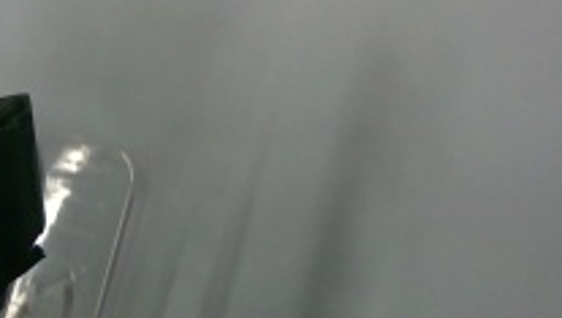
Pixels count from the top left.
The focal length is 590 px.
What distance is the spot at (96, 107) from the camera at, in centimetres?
About 19.7 centimeters.
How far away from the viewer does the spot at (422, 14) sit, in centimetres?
About 19.4 centimeters.
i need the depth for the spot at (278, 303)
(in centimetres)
About 19.4 centimeters.
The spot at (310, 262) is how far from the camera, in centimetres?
About 19.4 centimeters.
